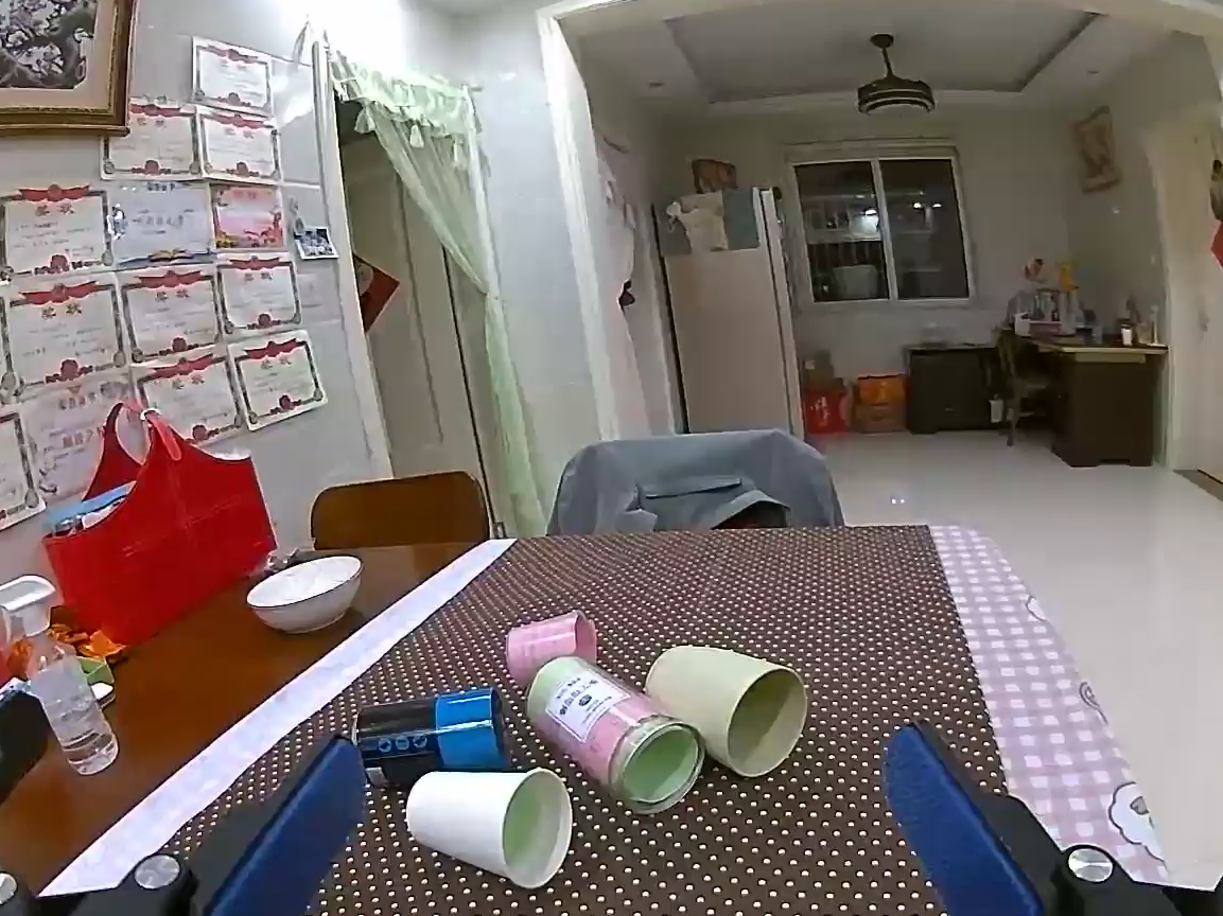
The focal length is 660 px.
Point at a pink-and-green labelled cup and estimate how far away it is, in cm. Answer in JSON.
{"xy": [613, 730], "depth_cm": 39.9}
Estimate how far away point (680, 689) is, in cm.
44.1
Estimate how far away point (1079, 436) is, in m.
3.030
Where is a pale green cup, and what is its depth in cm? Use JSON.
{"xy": [732, 704], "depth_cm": 39.7}
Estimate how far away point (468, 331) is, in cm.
243.1
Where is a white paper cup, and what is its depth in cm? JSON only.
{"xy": [495, 823], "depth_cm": 33.1}
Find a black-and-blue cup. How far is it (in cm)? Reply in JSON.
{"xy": [434, 726], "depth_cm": 43.6}
